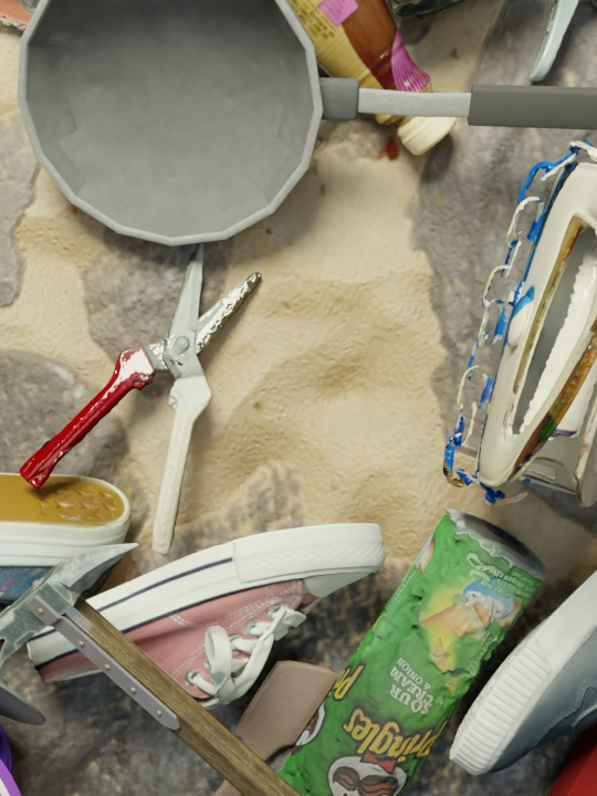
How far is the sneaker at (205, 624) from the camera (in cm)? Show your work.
Opposite edges: (43, 679), (381, 532)
Actual size across the view ≈ 22.9 cm
Size in the image = √((381 - 43)² + (679 - 532)²) = 369 px
Focal length ≈ 1010 px
Distance = focal length × actual size / size in the image = 1010 × 22.9 / 369 = 62.7 cm
